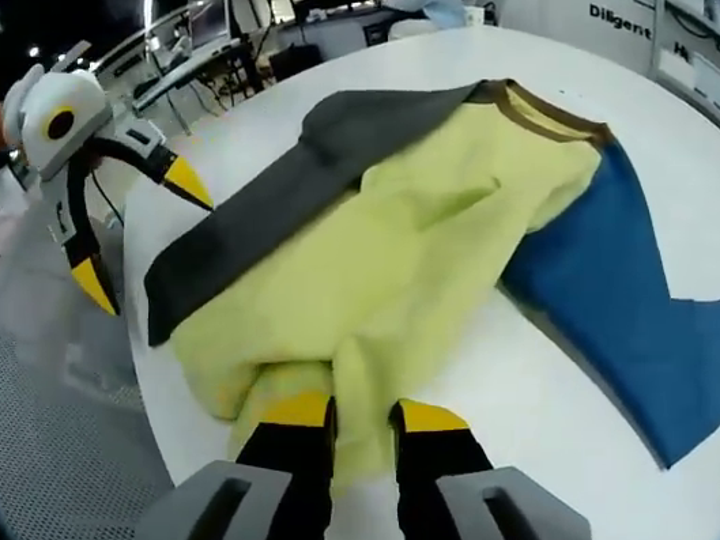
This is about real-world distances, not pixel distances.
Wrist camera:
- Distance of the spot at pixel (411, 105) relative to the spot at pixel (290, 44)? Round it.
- The straight-line distance between the spot at pixel (290, 44) and the spot at pixel (411, 105) is 275 cm.
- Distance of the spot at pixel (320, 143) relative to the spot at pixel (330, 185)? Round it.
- The straight-line distance between the spot at pixel (330, 185) and the spot at pixel (320, 143) is 6 cm.
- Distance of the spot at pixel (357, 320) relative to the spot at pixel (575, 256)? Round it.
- The straight-line distance between the spot at pixel (575, 256) and the spot at pixel (357, 320) is 14 cm.
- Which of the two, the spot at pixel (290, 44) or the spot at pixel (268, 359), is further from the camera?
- Of the pair the spot at pixel (290, 44) and the spot at pixel (268, 359), the one farther out is the spot at pixel (290, 44).
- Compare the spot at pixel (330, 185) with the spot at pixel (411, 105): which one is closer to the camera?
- Of the spot at pixel (411, 105) and the spot at pixel (330, 185), the one nearer the lens is the spot at pixel (330, 185).
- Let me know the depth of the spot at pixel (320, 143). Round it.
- The depth of the spot at pixel (320, 143) is 25 cm.
